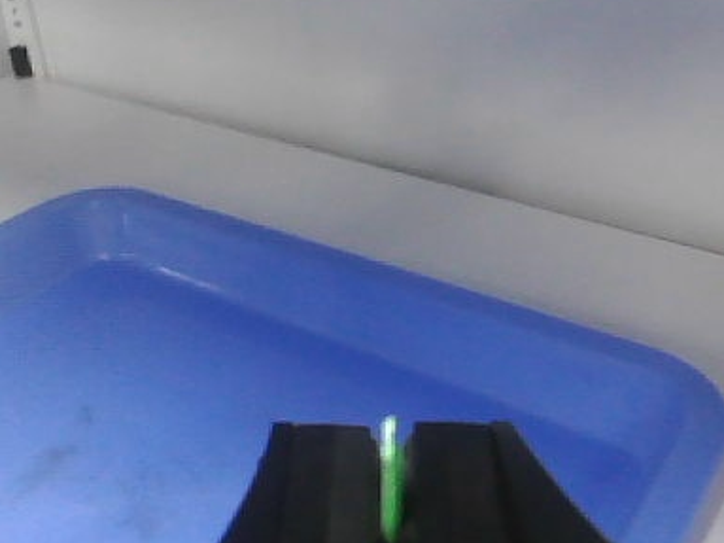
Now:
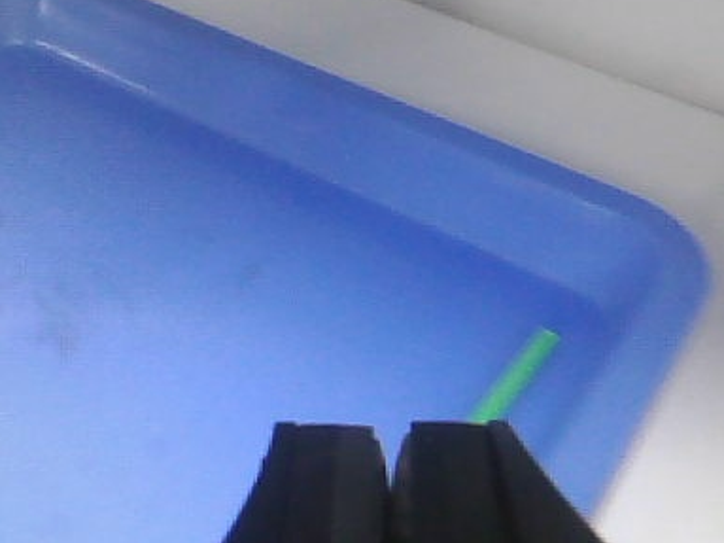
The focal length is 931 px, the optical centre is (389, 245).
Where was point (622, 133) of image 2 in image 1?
[654, 290]
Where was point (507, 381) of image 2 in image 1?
hidden
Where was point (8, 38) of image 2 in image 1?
[97, 256]
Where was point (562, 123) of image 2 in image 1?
[596, 286]
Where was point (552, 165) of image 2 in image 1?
[581, 327]
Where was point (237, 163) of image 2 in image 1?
[297, 348]
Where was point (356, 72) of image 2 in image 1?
[403, 256]
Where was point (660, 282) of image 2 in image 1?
[687, 429]
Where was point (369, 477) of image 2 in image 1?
on the gripper
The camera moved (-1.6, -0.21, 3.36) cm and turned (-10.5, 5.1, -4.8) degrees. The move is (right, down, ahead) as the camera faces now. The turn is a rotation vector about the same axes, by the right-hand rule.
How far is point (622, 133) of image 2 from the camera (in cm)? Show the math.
Match in image 1: (654, 290)
Lens distortion: small
Corrected for the turn = (654, 290) rotated by (10.5, -5.1, 4.8) degrees = (570, 138)
Shift in x = 570 - 622 = -52 px
Pixels from centre = 570 - 389 = 181 px
Depth = (focal length × move right - pixels from centre × move ahead) / shift = (931 × (-1.6) - 181 × 3.36) / (-52) = (-1489.6 - 608.16) / (-52) = -2097.76 / (-52) = 40.3 cm
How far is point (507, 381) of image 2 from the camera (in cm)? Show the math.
Match in image 1: hidden, so can't triangulate
Estimated depth ≈ 28.0 cm
